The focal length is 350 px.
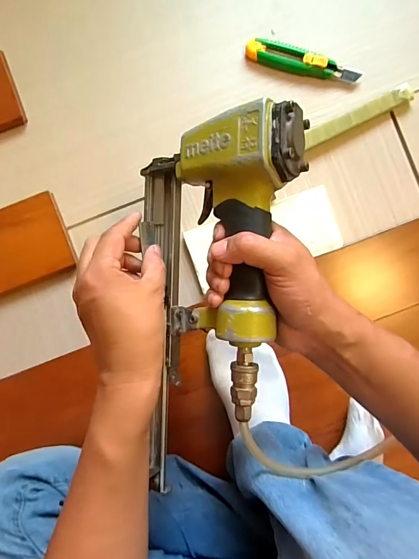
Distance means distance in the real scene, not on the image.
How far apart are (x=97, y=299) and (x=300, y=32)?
53.5 centimetres

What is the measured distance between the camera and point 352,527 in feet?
0.640

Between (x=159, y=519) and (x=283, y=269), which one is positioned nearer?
(x=283, y=269)

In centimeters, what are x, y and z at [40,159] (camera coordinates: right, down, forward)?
(-27.1, -19.3, 56.3)

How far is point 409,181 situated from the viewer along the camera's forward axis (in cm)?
53.6

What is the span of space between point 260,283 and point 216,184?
96mm

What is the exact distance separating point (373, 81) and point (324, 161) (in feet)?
0.453

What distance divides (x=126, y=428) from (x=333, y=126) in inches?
19.64

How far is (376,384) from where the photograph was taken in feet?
0.905

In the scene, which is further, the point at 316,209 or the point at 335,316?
the point at 316,209

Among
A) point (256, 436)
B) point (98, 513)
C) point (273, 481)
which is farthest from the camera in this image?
point (256, 436)

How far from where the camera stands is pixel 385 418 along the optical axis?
0.946ft

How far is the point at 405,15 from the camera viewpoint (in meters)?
0.535

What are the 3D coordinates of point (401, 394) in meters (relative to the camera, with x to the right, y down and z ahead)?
(0.147, 0.088, 0.267)

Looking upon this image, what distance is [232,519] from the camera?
0.448 metres

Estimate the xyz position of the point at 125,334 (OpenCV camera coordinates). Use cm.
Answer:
(-6.6, 4.4, 27.7)

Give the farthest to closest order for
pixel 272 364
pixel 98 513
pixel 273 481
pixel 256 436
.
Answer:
pixel 272 364 > pixel 256 436 > pixel 273 481 > pixel 98 513

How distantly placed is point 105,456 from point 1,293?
0.396 meters

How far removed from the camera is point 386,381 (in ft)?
0.883

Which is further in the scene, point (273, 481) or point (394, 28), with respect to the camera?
point (394, 28)

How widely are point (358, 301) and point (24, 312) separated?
524mm

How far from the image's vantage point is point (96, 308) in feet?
0.909

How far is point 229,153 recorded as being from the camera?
28.2cm
